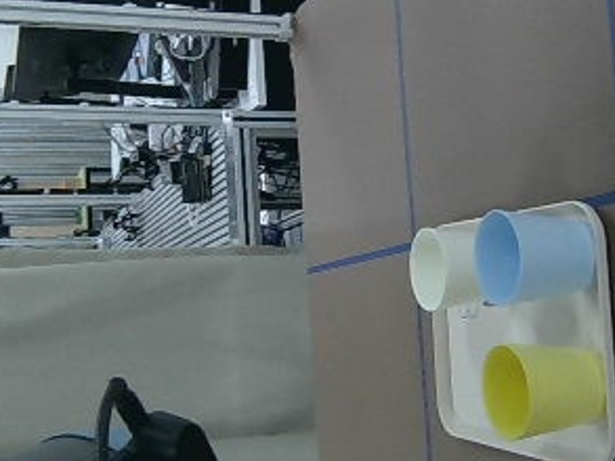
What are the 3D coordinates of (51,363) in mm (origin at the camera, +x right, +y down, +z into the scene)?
(-493, 257, 1894)

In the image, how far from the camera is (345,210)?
131.6 cm

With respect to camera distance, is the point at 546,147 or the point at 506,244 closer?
the point at 506,244

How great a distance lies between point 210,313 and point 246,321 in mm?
78

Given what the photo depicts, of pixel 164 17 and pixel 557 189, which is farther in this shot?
pixel 164 17

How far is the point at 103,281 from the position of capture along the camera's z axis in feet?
6.313

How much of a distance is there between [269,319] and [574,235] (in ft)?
4.334

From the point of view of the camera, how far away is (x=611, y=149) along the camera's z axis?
75.5cm

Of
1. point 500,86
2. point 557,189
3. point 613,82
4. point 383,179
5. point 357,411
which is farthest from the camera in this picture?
point 357,411

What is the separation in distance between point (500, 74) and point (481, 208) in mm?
134

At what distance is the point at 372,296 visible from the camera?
1231 mm

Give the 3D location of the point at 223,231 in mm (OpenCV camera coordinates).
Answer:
(-183, 2, 2126)

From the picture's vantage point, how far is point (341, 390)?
1.349 metres

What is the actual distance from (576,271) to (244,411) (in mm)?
1346

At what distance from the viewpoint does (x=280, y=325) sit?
2038mm

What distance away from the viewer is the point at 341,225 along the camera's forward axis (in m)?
1.335

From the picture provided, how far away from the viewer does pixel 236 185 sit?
2.075 meters

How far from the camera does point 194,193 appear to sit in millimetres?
2270

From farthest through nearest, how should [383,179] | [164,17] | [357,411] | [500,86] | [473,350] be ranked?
[164,17] → [357,411] → [383,179] → [473,350] → [500,86]

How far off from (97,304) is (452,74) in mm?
1115

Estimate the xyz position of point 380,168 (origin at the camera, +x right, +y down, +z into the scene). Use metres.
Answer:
(0.091, -0.077, 1.200)

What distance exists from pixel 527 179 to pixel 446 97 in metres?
0.187

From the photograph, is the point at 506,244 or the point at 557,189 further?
the point at 557,189
